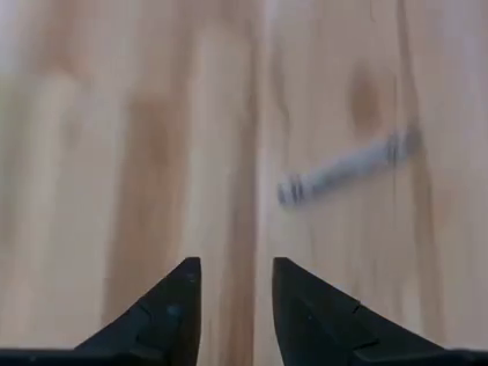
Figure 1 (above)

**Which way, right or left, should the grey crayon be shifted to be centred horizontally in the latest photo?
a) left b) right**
a

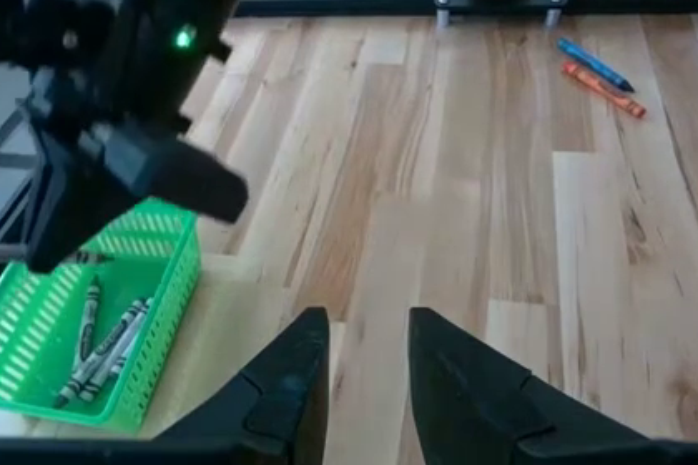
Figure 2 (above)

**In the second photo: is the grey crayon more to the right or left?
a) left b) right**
a

